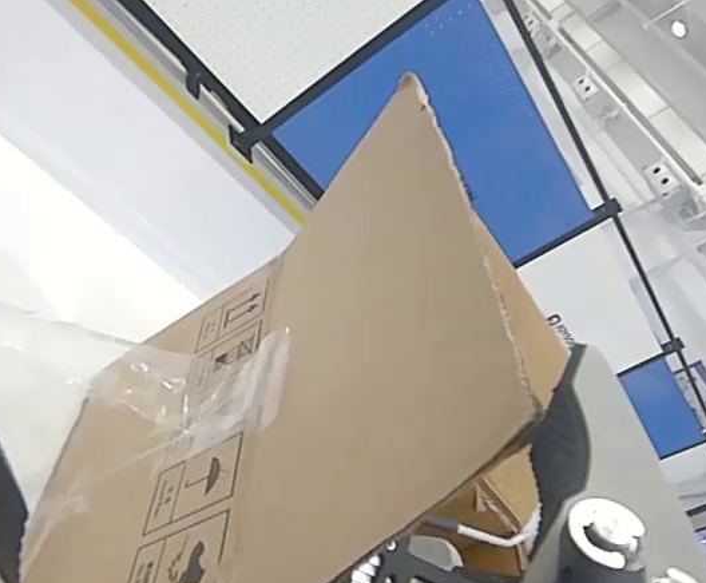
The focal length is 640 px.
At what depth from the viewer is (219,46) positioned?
7.580 feet

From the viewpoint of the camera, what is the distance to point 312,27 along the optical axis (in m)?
2.341

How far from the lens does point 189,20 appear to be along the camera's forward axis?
2217 millimetres

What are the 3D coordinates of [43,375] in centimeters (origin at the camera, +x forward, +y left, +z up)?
(36.1, 18.5, -5.0)

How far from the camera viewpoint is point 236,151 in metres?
2.551

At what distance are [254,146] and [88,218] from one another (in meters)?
2.251

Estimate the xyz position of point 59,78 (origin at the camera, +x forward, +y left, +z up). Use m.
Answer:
(1.652, 0.791, 0.585)

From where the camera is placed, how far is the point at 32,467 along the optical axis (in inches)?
12.66

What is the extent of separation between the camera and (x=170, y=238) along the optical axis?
177.2 centimetres

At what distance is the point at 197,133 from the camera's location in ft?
7.517

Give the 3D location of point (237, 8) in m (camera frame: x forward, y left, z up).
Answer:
(2.223, 0.401, 0.990)

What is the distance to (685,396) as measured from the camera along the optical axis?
14.396ft

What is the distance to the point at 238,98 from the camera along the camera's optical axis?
2.473 metres
